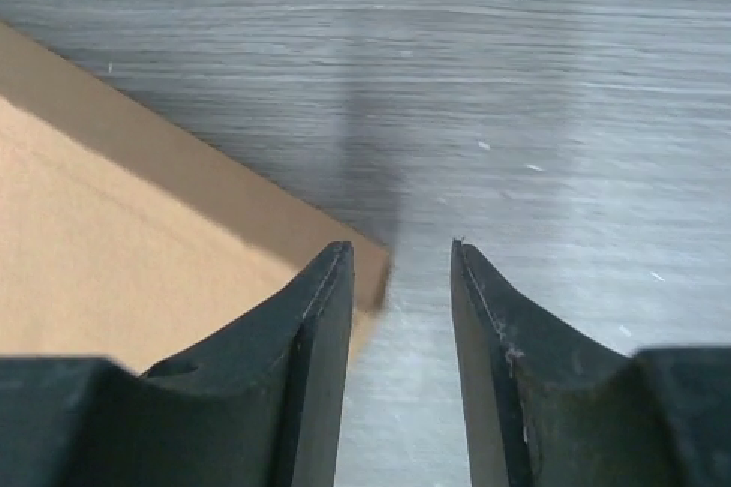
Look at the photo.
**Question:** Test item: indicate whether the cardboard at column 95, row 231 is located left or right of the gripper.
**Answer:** left

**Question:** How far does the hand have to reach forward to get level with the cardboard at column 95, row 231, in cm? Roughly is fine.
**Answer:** about 5 centimetres

